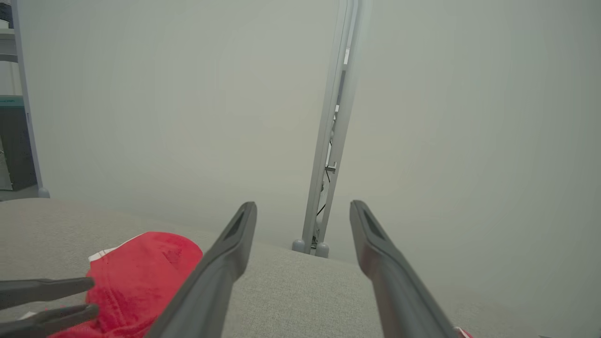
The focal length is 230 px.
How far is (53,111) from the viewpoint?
0.72 meters

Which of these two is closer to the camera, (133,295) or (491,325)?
(133,295)

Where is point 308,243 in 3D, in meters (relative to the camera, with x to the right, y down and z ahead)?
(0.024, 0.177, 0.732)

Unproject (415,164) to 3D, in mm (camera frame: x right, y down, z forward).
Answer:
(303, -61, 615)

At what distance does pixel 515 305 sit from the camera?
668 mm

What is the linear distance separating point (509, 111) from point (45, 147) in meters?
1.39

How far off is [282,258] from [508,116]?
62.5 cm

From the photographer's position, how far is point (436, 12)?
0.52 metres

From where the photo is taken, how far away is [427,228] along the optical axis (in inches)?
25.80

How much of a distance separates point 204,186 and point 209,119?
204 millimetres

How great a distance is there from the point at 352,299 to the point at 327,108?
18.38 inches

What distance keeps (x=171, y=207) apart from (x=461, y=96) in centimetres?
88.3

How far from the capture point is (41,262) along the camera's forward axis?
0.29 metres

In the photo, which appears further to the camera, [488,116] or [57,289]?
[488,116]

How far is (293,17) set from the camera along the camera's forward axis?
1.853 ft

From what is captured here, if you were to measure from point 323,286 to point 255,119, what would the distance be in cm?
47.6

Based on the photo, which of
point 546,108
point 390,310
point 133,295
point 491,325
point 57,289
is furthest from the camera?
point 546,108

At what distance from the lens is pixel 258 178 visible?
690 millimetres

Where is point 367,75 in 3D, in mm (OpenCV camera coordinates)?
(168, -280, 580)

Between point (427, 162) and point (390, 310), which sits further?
point (427, 162)

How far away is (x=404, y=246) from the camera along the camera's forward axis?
680mm

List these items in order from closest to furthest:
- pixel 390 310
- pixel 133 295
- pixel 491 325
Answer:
pixel 390 310 → pixel 133 295 → pixel 491 325

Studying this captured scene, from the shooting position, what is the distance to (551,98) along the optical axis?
0.52 m
